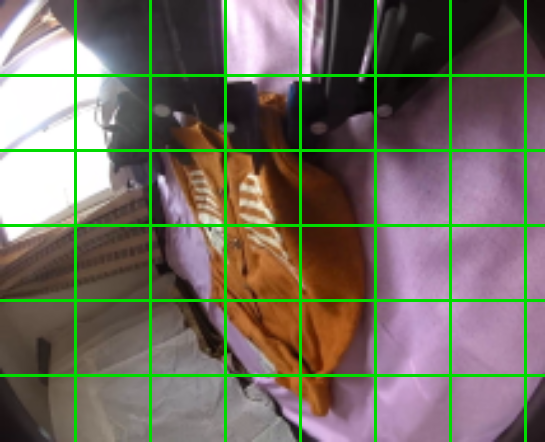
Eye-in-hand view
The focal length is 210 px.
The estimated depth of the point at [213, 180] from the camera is 21.1 centimetres.
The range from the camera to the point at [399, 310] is 9.0 centimetres.
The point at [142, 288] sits 89.2 centimetres from the camera.
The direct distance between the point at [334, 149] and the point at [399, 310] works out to 9.2 centimetres.
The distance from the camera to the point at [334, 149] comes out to 9.9 centimetres.
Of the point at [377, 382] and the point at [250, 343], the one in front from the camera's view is the point at [377, 382].
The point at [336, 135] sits 9.5 centimetres from the camera.
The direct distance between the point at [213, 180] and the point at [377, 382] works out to 24.9 centimetres.
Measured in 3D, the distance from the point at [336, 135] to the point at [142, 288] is 115.0 centimetres.
